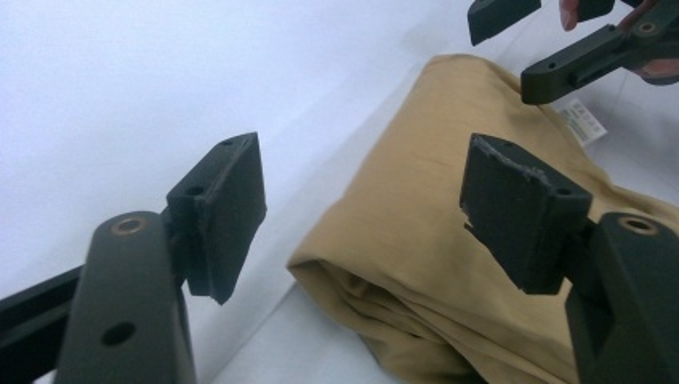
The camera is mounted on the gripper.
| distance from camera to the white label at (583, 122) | 19 cm |
